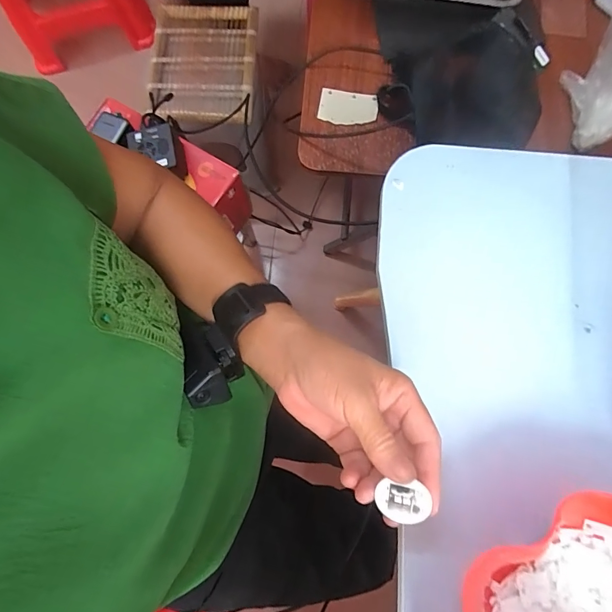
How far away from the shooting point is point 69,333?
0.190 meters

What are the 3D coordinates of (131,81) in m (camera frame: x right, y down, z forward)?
(-0.558, -0.720, 1.238)

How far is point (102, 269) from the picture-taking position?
212 mm

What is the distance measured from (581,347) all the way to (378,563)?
40.5 cm

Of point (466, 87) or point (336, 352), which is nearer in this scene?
point (336, 352)

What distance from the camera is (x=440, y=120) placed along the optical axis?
1.666 ft

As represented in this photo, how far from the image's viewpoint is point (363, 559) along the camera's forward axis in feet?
1.711

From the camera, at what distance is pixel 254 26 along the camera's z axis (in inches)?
34.58

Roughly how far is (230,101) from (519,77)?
23.80 inches

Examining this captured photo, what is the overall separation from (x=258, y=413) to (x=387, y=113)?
1.499 ft

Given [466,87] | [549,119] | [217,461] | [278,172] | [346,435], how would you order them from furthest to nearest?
[278,172], [549,119], [466,87], [217,461], [346,435]

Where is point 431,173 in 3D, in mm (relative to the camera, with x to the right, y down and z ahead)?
(112, -119, 348)

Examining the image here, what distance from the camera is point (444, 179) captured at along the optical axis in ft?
1.136

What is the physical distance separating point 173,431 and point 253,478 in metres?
0.138

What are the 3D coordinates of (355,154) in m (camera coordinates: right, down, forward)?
(0.071, -0.216, 0.556)

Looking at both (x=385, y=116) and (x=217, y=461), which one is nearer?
(x=217, y=461)

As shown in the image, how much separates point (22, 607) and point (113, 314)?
139mm

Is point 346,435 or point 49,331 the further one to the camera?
point 346,435

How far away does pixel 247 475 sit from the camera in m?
0.366

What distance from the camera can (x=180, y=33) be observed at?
2.821 ft

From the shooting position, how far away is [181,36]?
86.7 cm

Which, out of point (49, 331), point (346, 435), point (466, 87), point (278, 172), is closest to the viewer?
point (49, 331)

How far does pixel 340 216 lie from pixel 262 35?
0.688m
